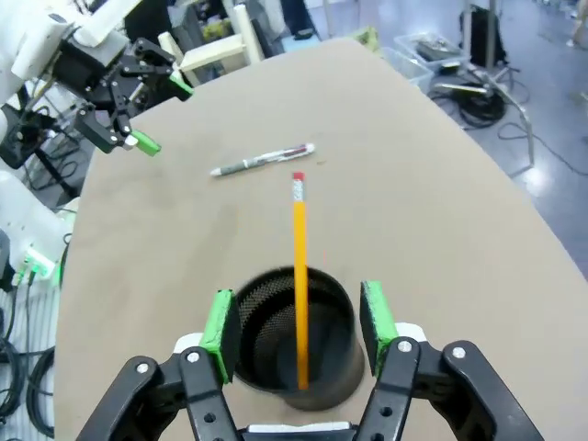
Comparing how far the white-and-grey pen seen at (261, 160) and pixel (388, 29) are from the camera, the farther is pixel (388, 29).
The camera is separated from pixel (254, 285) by 21.4 centimeters.
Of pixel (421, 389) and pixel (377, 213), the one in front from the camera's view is pixel (421, 389).
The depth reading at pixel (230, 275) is 33.8 centimeters.
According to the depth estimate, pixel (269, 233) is 35.6 centimeters from the camera.
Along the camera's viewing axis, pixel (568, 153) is 130.1 centimeters out.
